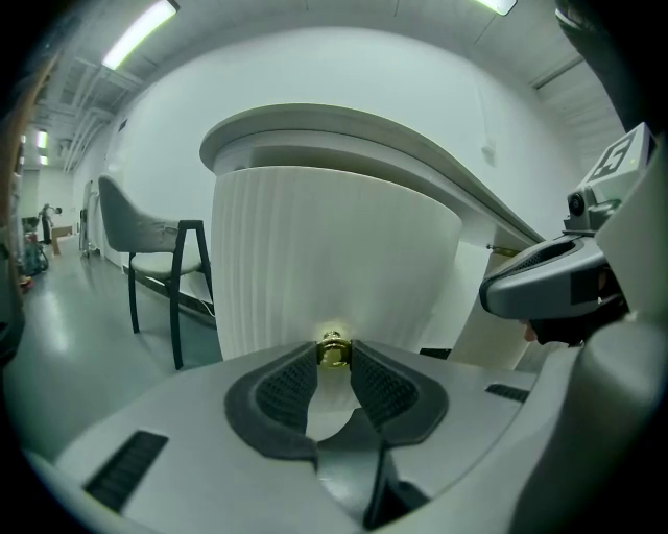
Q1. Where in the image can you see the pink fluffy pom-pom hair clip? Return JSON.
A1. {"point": null}

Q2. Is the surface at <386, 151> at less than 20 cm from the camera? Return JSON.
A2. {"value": true}

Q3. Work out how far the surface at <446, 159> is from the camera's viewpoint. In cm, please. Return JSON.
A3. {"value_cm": 11.6}

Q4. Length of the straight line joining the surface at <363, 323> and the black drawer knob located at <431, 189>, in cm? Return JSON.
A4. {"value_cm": null}

